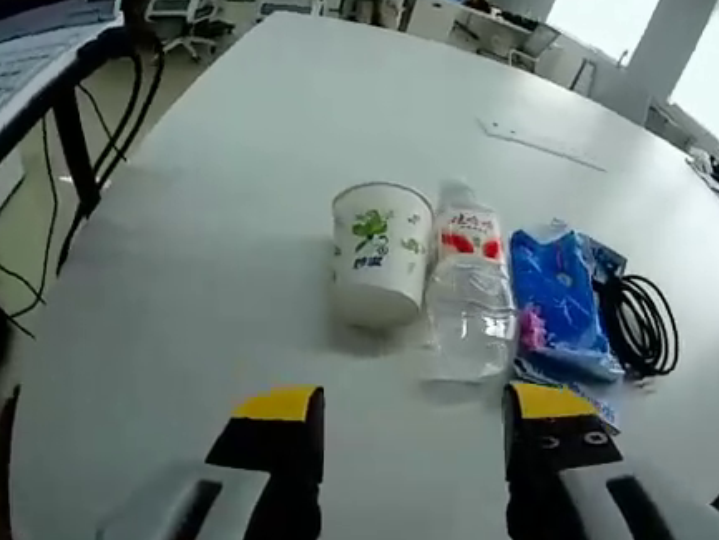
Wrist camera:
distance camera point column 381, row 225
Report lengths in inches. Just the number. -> 8.3
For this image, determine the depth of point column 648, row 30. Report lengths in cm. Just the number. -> 179.2
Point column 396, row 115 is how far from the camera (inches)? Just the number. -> 17.7
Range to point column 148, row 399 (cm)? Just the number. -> 17.3
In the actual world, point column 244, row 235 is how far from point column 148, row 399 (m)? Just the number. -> 0.146
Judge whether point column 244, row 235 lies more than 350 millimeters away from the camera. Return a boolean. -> False
